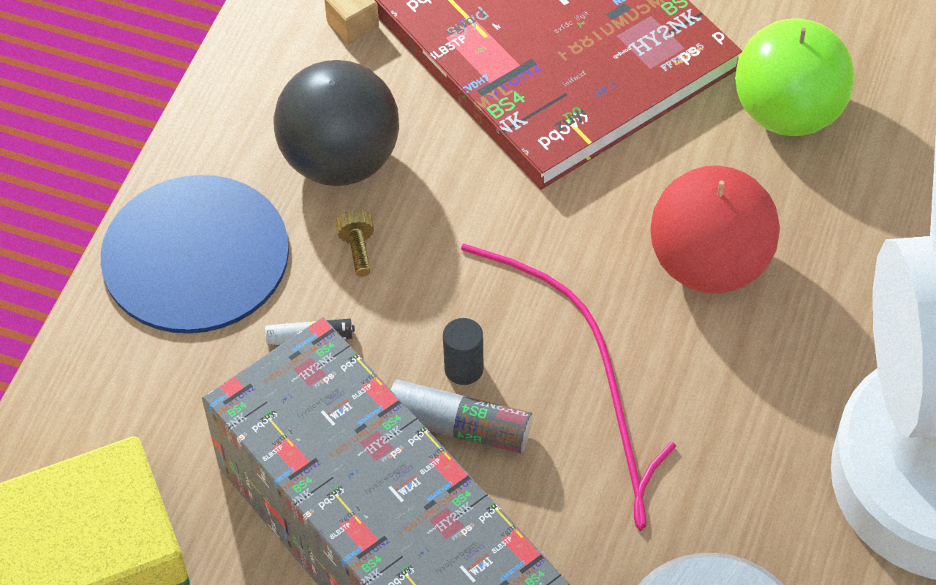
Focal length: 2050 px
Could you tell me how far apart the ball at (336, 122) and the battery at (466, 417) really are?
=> 6.7 in
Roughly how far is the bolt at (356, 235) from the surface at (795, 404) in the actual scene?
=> 9.6 in
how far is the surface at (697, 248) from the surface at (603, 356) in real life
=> 2.9 in
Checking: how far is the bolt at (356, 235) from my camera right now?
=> 42.2 in
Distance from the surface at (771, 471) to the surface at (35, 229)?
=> 39.5 in
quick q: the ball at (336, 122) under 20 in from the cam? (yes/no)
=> No
